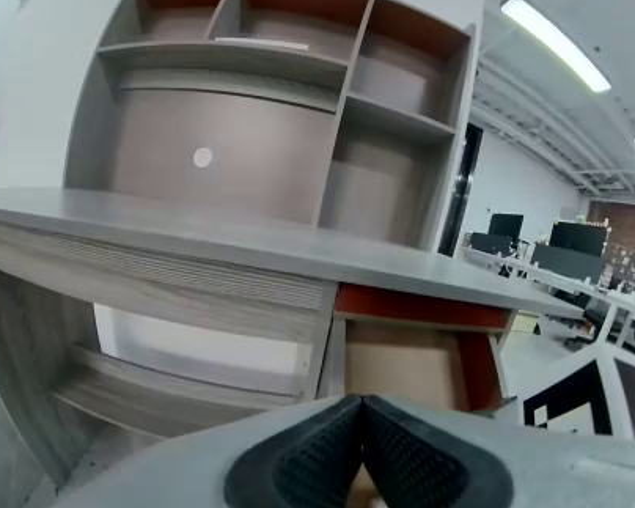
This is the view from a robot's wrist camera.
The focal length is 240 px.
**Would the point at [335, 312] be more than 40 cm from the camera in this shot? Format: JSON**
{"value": false}

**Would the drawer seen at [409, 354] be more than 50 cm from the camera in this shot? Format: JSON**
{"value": false}

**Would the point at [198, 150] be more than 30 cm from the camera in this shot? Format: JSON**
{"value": true}

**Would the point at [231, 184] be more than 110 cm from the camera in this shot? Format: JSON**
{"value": false}

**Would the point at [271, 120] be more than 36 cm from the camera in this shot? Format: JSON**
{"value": true}

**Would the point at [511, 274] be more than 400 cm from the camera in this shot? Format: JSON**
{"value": false}

